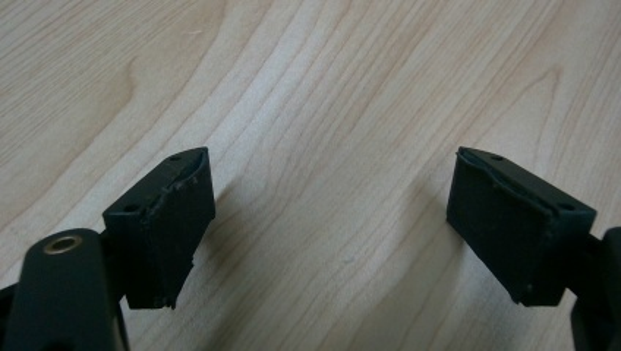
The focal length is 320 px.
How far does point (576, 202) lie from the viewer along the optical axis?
61 millimetres

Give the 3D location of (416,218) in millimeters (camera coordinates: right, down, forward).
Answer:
(34, 14, 102)

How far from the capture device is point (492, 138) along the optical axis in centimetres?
11.2

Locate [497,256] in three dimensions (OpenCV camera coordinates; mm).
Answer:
(44, 19, 74)

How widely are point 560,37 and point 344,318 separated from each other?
13.9 cm

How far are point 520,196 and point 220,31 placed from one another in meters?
0.119

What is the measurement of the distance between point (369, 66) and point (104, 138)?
10.0 centimetres

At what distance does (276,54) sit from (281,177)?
5.1cm

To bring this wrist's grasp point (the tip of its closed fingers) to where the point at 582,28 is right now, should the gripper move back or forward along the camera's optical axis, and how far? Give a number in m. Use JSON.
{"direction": "forward", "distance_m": 0.019}

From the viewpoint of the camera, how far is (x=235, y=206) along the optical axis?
0.338 feet

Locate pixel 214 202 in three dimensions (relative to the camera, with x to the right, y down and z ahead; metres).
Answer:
(-0.030, 0.008, 0.100)

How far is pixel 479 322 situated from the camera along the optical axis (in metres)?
0.091

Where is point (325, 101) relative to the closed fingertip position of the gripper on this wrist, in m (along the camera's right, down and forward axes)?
(-0.004, -0.029, 0.005)

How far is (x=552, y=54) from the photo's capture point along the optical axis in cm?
12.6

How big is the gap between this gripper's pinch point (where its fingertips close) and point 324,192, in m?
0.009

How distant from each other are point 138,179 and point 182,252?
0.048 meters

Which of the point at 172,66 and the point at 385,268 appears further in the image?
the point at 172,66

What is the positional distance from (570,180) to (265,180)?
0.103 meters

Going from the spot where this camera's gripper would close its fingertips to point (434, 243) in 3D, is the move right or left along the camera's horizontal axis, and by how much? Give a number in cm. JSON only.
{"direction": "right", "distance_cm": 2.9}

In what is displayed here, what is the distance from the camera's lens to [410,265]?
9.7 centimetres

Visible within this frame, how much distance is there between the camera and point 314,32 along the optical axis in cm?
12.8

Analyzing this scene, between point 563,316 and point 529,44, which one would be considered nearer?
point 563,316

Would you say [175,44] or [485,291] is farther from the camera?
[175,44]

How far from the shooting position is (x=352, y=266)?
3.81 inches

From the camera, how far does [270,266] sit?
0.317 ft
